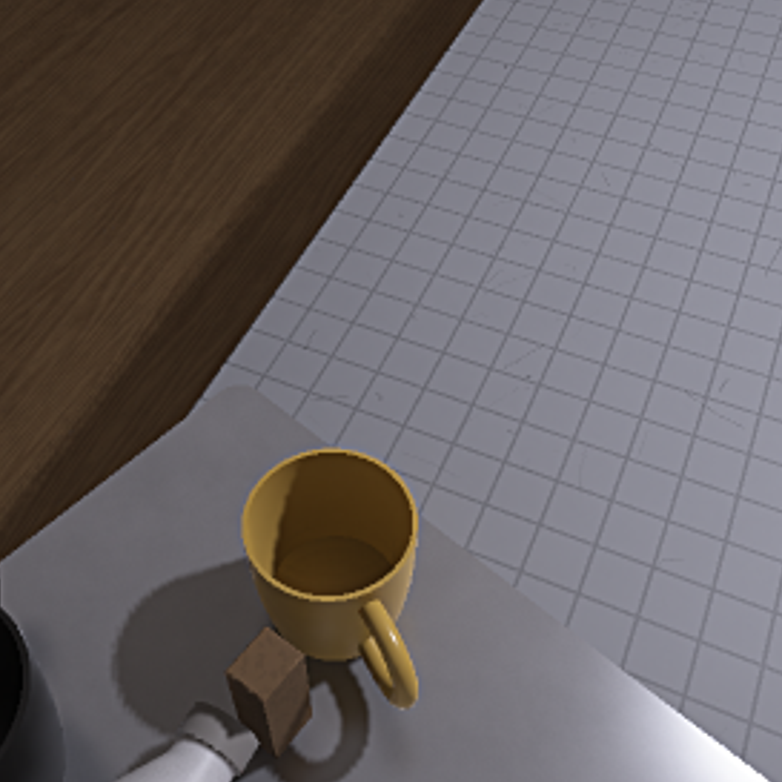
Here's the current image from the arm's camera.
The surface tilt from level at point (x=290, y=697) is 90°.
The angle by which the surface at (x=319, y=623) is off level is 87°.
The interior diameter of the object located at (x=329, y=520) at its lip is 0.07 m.
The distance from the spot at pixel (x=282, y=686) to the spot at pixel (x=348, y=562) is 0.10 m.
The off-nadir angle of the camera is 39°.
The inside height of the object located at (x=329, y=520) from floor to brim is 0.06 m.
